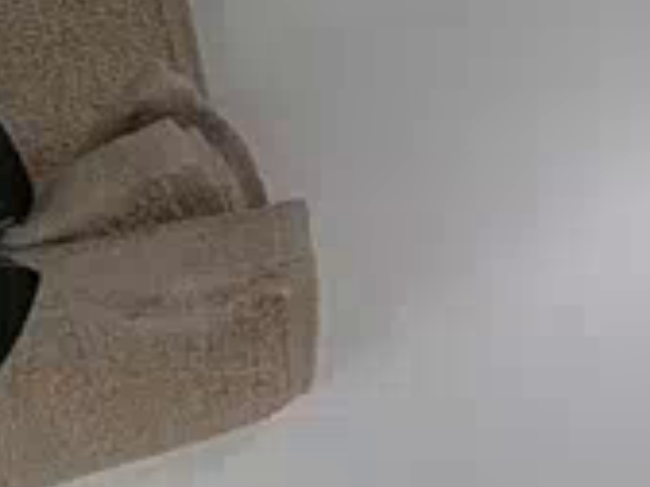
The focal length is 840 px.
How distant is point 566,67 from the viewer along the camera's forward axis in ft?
1.083

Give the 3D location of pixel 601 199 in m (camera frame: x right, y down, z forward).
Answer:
(0.114, -0.019, 0.349)

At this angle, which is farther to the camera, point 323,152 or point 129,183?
point 323,152

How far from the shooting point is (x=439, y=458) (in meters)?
0.345

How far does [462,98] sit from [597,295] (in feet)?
0.354

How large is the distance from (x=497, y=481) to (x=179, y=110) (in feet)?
0.694

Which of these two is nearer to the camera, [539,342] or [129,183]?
[129,183]

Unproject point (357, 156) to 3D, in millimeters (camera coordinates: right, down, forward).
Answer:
(12, -32, 306)

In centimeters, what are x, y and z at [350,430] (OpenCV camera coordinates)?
(1.0, 7.3, 32.8)

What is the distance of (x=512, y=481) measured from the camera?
14.21 inches

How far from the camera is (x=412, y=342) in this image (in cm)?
33.0

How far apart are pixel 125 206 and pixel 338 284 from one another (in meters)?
0.109

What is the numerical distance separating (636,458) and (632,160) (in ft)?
0.449

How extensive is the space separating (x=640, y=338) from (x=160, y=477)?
0.213m

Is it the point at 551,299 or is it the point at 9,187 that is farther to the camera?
the point at 551,299

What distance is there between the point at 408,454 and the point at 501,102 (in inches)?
5.68

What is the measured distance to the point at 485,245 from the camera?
0.333m

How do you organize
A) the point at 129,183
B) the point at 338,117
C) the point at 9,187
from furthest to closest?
the point at 338,117 → the point at 129,183 → the point at 9,187

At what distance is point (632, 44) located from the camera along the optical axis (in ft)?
1.111

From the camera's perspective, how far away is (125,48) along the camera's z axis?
10.06 inches

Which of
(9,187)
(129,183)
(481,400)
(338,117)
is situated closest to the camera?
(9,187)

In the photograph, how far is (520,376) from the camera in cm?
35.1

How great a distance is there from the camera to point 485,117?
0.322 m
